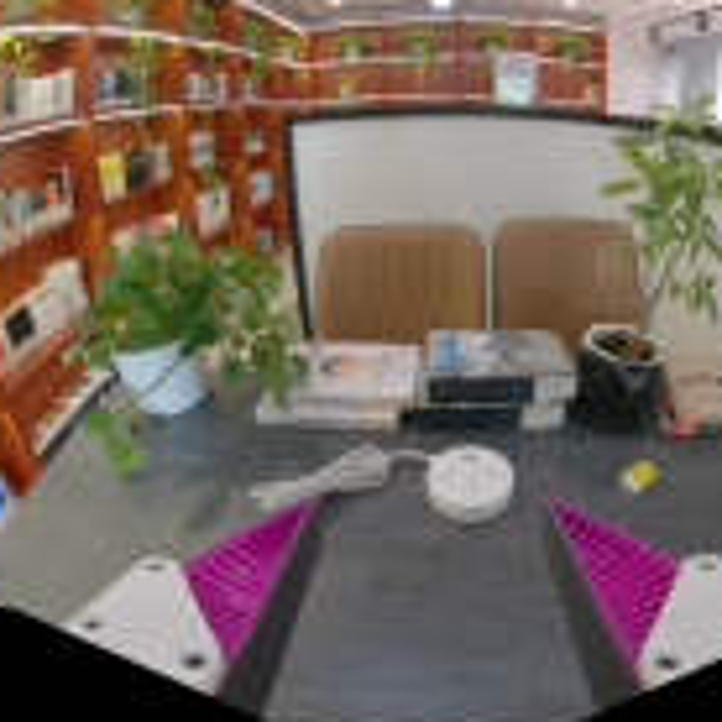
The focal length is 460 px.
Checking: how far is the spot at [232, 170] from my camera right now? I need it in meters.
3.163 m.
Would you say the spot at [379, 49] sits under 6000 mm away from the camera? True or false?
True.
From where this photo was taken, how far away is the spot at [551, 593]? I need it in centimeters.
38.0 cm.
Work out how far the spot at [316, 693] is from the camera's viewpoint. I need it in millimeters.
320 mm.
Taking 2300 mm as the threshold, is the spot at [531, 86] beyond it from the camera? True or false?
False.
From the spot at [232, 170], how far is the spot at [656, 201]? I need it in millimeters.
3251 mm.
